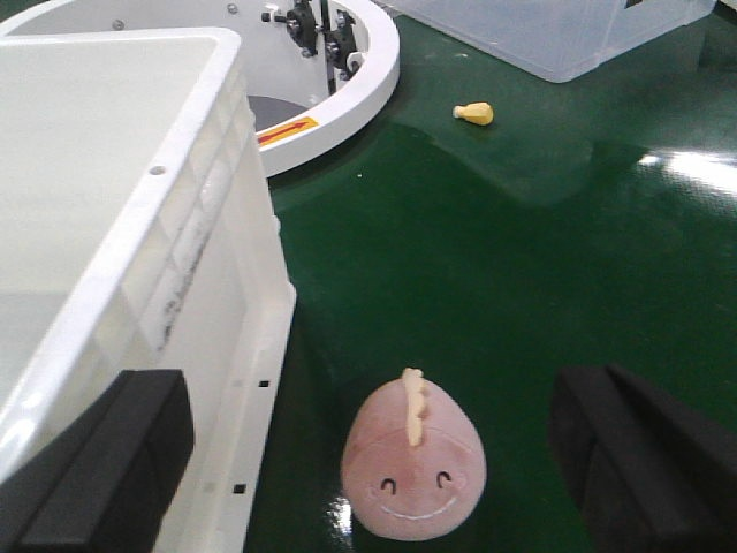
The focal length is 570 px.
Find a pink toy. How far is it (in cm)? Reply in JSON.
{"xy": [415, 462], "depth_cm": 29.9}
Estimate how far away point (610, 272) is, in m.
0.475
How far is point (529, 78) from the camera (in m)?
0.718
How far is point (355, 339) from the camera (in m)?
0.440
